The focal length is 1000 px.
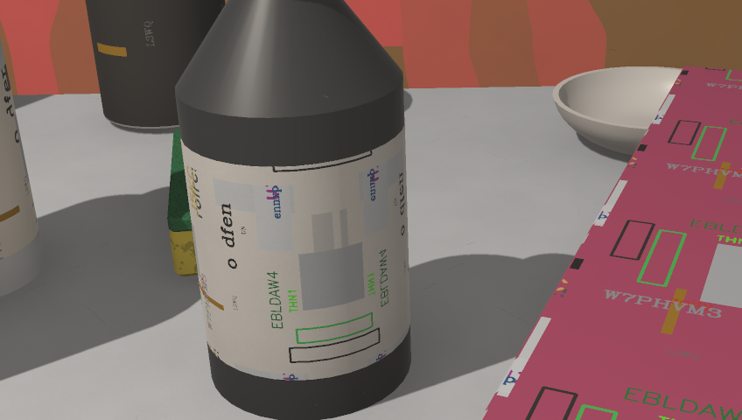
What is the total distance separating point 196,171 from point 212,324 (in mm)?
52

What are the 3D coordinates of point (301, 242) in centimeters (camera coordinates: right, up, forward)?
(-1.9, -0.9, 28.1)

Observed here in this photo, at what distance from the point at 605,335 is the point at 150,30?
34.9cm

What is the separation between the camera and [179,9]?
518 millimetres

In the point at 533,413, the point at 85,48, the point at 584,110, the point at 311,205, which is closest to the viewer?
the point at 533,413

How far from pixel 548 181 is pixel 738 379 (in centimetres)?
25.0

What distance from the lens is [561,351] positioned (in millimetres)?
232

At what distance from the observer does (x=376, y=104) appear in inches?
10.89

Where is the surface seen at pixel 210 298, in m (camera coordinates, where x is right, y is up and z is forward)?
(-0.049, -0.027, 0.305)

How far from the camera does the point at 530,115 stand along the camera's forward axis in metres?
0.547

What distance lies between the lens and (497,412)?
0.212 meters

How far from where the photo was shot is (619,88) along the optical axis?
1.759 ft

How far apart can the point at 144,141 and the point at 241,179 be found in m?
0.274

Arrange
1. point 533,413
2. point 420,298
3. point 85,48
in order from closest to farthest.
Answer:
point 533,413 < point 420,298 < point 85,48

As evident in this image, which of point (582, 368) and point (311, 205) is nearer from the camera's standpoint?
point (582, 368)

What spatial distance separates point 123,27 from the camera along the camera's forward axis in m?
0.518

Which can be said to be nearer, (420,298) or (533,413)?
(533,413)

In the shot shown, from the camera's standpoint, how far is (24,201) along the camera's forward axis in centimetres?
38.9

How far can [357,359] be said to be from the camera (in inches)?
11.92

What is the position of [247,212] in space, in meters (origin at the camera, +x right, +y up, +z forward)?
(-0.034, -0.001, 0.280)

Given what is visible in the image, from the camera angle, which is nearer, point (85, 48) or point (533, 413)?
point (533, 413)

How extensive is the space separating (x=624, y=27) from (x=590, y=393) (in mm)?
637

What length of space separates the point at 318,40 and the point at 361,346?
93 millimetres
